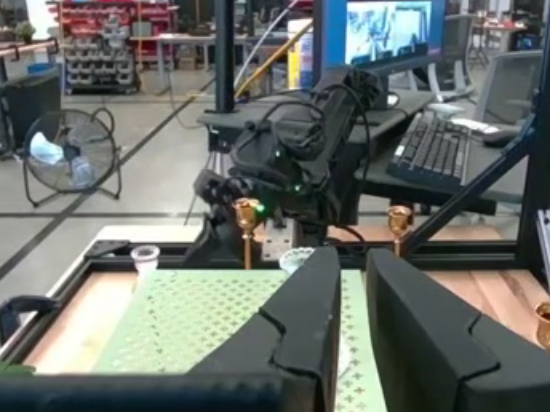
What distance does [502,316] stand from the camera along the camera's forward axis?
0.674 m

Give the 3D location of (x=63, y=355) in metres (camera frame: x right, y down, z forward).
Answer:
(-0.237, 0.167, 0.604)

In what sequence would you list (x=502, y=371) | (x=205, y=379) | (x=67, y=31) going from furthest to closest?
(x=67, y=31)
(x=502, y=371)
(x=205, y=379)

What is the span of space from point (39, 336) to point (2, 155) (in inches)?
132.34

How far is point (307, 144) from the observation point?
2.183 feet

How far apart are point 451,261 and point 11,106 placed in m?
2.967

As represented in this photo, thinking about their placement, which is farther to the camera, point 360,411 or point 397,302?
point 360,411

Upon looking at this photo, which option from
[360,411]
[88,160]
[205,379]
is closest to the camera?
[205,379]

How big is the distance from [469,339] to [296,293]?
1.08 inches

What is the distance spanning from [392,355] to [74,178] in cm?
311.3

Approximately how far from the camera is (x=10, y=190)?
9.982ft

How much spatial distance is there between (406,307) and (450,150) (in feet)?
3.217

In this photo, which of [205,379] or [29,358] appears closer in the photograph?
[205,379]

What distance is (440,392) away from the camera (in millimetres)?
65

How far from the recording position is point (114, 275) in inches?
29.66

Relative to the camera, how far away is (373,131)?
1021 mm

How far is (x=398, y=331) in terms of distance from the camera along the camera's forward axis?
82 mm

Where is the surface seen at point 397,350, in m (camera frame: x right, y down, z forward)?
(0.020, 0.023, 0.083)

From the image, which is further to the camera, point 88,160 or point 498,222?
point 88,160

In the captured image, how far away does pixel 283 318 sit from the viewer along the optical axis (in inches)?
2.91

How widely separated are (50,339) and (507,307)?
583 millimetres

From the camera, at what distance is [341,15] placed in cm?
92.8

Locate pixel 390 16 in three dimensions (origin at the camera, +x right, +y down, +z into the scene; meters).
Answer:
(0.251, -0.409, 1.083)
